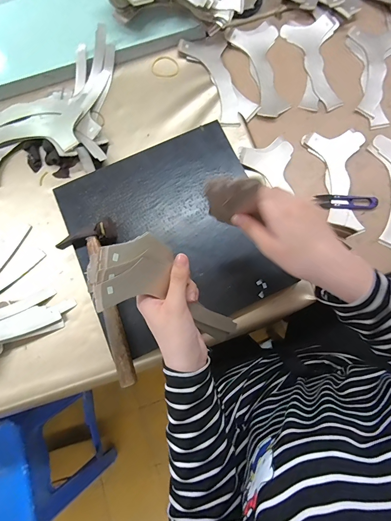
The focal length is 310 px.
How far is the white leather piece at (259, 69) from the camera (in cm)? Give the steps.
Edges: (237, 28), (274, 118)
Physical size ~ 17.7 cm
Size in pixels = sqrt((274 - 237)**2 + (118 - 28)**2) = 97 px
Depth = focal length * physical size / size in pixels = 310 * 17.7 / 97 = 56.6 cm
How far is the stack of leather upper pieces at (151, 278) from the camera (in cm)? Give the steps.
Edges: (89, 292), (235, 324)
Physical size ~ 17.2 cm
Size in pixels = sqrt((235 - 89)**2 + (324 - 292)**2) = 149 px
Depth = focal length * physical size / size in pixels = 310 * 17.2 / 149 = 35.8 cm
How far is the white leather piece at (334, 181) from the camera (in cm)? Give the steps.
Edges: (348, 129), (347, 228)
Physical size ~ 16.5 cm
Size in pixels = sqrt((348 - 347)**2 + (228 - 129)**2) = 99 px
Depth = focal length * physical size / size in pixels = 310 * 16.5 / 99 = 51.7 cm
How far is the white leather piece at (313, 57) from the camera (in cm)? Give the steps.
Edges: (308, 24), (331, 111)
Physical size ~ 16.2 cm
Size in pixels = sqrt((331 - 308)**2 + (111 - 24)**2) = 90 px
Depth = focal length * physical size / size in pixels = 310 * 16.2 / 90 = 55.8 cm
